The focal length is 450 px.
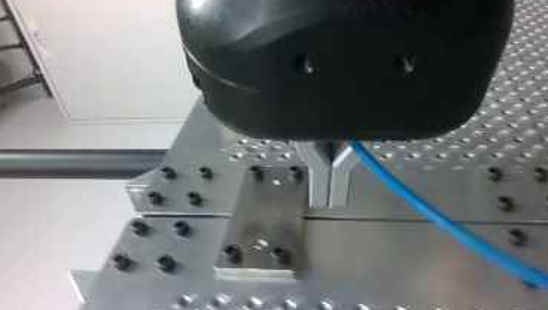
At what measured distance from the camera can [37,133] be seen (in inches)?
71.03

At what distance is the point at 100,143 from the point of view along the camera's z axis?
5.541 feet

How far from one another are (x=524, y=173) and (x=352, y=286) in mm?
157

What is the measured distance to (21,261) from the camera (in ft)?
4.133

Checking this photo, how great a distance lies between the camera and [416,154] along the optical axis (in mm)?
344

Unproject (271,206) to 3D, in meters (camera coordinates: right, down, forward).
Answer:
(-0.002, 0.035, 0.310)

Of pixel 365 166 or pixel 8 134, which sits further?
pixel 8 134

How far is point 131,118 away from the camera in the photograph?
1.771 metres

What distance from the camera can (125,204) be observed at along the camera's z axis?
1396 mm

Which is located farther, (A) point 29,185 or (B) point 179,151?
(A) point 29,185

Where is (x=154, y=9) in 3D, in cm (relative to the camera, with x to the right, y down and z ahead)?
(-38.0, -46.1, 148.9)

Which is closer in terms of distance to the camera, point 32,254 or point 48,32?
point 32,254

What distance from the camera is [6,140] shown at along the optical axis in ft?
5.862

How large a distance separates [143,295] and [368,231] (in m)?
0.142

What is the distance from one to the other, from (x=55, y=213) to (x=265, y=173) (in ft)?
4.154

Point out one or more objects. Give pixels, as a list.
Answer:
- blue cable [451, 231]

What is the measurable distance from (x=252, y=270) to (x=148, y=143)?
145.3 cm

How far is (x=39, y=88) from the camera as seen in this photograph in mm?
2022
